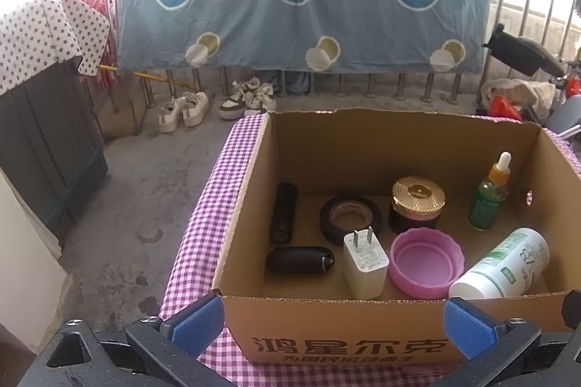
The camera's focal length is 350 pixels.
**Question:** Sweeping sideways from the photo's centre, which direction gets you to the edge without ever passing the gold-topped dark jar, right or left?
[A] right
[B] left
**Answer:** B

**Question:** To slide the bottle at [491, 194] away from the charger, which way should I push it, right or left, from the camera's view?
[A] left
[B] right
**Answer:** B

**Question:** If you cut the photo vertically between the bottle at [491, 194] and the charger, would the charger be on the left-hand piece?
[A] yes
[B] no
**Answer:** A

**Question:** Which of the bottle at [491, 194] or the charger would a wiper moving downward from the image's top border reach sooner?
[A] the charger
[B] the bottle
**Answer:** B

